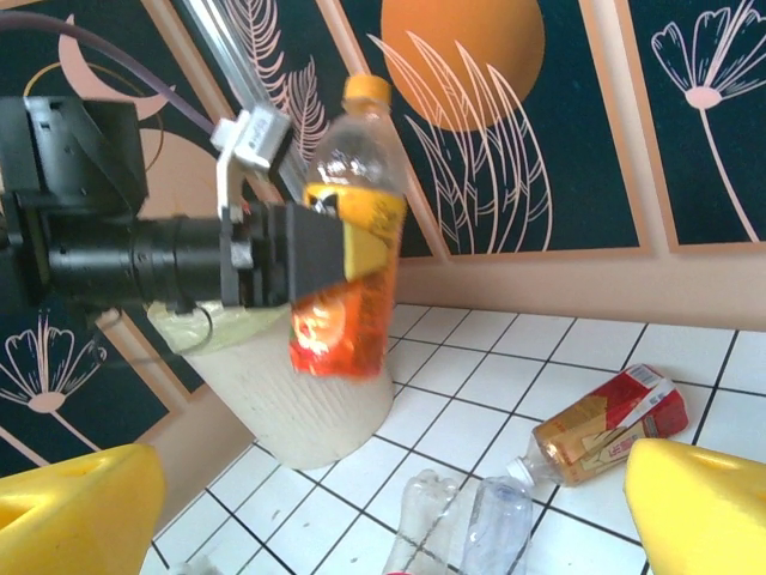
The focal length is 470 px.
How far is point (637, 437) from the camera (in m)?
0.455
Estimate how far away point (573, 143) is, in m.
0.559
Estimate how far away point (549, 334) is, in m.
0.699
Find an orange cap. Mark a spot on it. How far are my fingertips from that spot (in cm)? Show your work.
Where the fingertips would meet: pixel (393, 467), depth ≈ 9.3 cm
Orange cap: pixel (363, 84), depth ≈ 32.7 cm
Ahead = object depth - fingertip depth = 32.7 - 9.3 = 23.4 cm
Right of the fingertips ≈ -1.6 cm
Down from the fingertips ≈ -17.9 cm
Total distance = √(ahead² + right² + down²) = √(23.4² + (-1.6)² + (-17.9)²) = 29.5 cm
